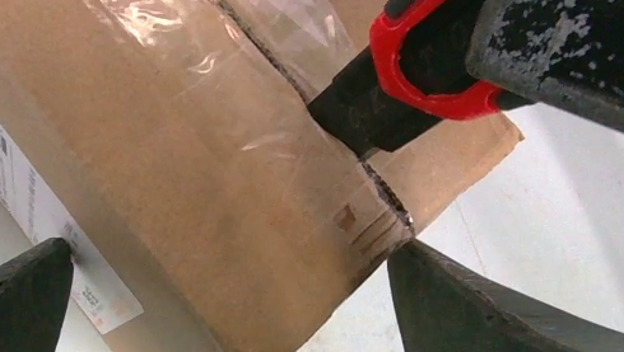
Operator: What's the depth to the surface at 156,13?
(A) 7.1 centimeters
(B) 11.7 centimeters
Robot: (B)
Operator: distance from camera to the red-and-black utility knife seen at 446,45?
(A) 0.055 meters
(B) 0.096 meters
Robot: (B)
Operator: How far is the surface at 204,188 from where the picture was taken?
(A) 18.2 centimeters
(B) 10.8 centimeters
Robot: (B)
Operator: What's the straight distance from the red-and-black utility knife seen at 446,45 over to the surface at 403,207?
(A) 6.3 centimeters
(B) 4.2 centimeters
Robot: (B)
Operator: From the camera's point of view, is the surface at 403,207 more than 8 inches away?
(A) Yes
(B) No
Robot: (B)
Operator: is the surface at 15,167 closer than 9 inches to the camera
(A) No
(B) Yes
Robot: (B)
